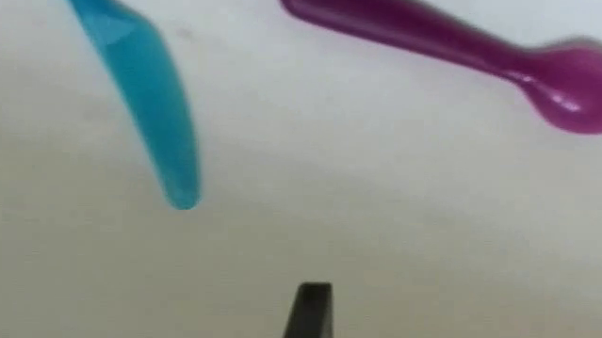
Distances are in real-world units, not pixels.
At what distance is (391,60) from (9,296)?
7.32 inches

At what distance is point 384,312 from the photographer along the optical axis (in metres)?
0.313

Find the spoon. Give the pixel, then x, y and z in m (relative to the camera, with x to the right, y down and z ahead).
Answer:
(452, 42), at (0.060, -0.050, 0.275)

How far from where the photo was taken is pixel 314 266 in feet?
0.999

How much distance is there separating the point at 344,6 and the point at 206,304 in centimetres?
14.0

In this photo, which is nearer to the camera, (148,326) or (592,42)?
(592,42)

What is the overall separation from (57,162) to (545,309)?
0.224 metres

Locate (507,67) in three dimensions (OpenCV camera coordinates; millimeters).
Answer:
(84, -41, 277)

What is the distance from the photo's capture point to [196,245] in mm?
299

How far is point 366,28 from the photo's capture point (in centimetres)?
27.1

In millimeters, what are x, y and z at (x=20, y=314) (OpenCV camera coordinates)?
(-118, 63, 305)

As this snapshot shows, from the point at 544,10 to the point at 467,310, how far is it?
13.7 cm

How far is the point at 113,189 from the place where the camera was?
0.291 meters

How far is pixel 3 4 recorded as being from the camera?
0.269 metres

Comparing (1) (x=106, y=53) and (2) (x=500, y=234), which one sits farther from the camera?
(2) (x=500, y=234)

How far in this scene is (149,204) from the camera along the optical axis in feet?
0.962

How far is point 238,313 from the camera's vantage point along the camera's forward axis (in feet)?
1.016
